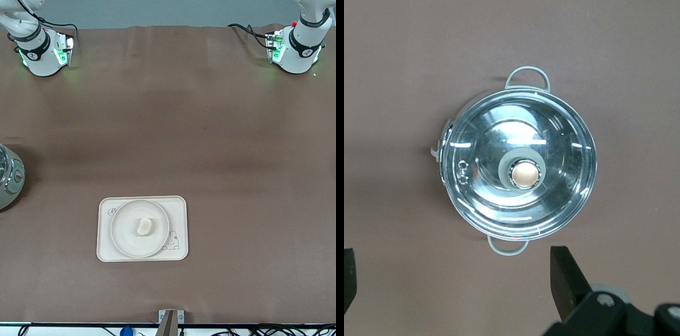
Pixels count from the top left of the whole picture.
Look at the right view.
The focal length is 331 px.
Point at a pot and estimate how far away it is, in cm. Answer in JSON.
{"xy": [519, 167], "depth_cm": 46.3}
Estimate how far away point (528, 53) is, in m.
0.624
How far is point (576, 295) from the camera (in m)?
0.113
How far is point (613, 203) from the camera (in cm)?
65.7
